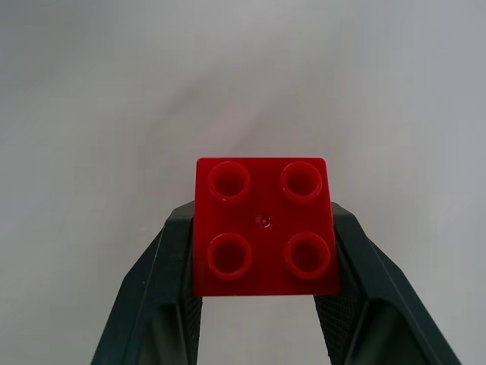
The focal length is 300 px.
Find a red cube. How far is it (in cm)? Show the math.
Location: (263, 232)
Edge pixels: (194, 226), (332, 226)
Apparent span = 332 - 194 = 138 px
Physical span ~ 3.2 cm
Distance = focal length * physical span / apparent span = 300 * 3.2 / 138 = 7.0 cm
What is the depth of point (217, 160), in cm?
7.2
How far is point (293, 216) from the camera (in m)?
0.070
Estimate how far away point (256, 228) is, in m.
0.069
